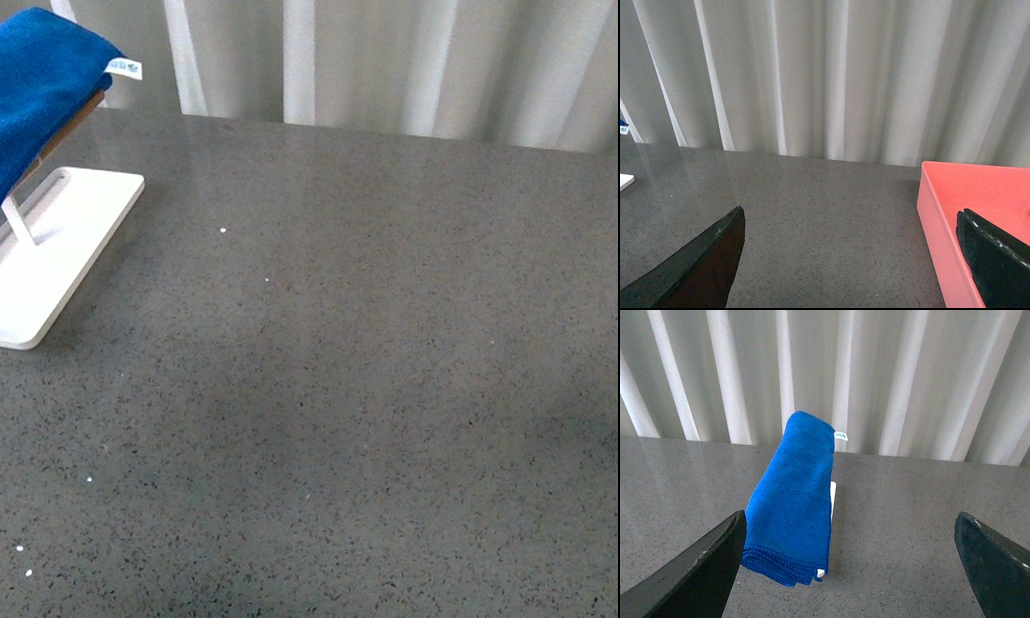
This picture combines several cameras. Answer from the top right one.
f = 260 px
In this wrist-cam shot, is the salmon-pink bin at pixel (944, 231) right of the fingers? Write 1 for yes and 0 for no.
1

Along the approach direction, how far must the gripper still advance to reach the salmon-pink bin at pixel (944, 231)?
18.7 cm

